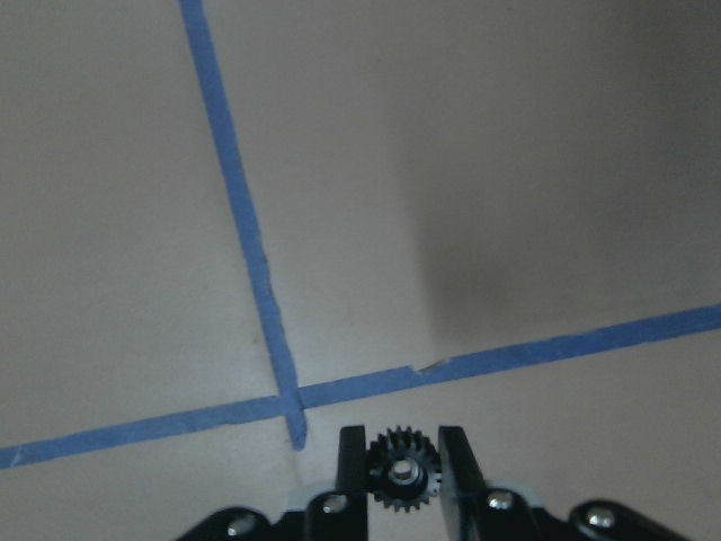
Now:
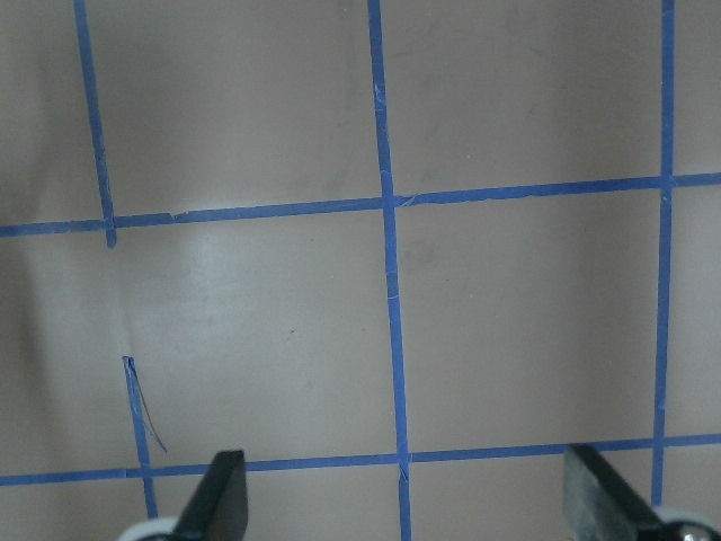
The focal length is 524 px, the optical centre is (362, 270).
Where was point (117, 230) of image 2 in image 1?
[308, 413]
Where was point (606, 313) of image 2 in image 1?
out of view
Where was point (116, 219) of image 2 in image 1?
[303, 392]
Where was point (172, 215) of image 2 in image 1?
[418, 370]
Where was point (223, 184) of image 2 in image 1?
[519, 292]
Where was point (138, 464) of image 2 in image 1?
out of view
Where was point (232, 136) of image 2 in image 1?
[530, 191]
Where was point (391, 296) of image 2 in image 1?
out of view
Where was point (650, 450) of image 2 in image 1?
out of view
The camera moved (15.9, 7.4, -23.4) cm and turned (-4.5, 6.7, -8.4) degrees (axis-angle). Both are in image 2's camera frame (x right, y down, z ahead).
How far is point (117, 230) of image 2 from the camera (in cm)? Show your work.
Match in image 1: (308, 413)
Lens distortion: small
Corrected for the turn = (308, 413) rotated by (4.5, -6.7, 8.4) degrees = (229, 358)
Disparity in y = 358 − 230 = 128 px
Pixels from centre = 358 − 270 = 88 px
Depth = (focal length × move down − pixels from centre × move ahead) ÷ disparity = (524 × 7.4 − 88 × (-23.4)) ÷ 128 = (3877.6 − (-2059.2)) ÷ 128 = 5936.8 ÷ 128 = 46.4 cm
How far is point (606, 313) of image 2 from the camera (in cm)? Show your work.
Match in image 1: out of view, so can't triangulate
Estimated depth ≈ 46.8 cm
